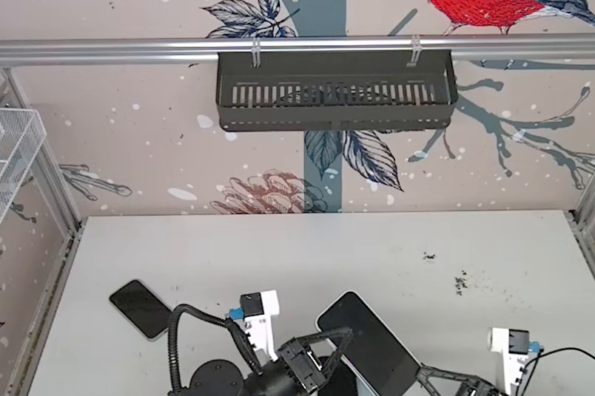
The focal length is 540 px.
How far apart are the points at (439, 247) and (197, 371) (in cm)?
77.3
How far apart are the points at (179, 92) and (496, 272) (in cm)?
75.1
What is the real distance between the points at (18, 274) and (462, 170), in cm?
100.7
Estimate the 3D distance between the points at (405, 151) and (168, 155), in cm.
51.7
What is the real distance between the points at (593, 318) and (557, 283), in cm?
9.7
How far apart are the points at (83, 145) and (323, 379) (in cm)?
80.6
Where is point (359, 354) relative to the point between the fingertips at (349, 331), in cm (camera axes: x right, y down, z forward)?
1.3, 3.0, 0.5
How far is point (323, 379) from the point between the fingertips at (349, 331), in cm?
8.0
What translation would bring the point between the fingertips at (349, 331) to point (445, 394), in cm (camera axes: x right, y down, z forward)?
12.8, 8.4, 1.2
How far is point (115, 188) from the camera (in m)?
1.230
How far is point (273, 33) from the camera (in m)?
0.982
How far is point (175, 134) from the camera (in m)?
1.127
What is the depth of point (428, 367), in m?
0.703
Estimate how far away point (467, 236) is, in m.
1.226
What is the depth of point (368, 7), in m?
0.943
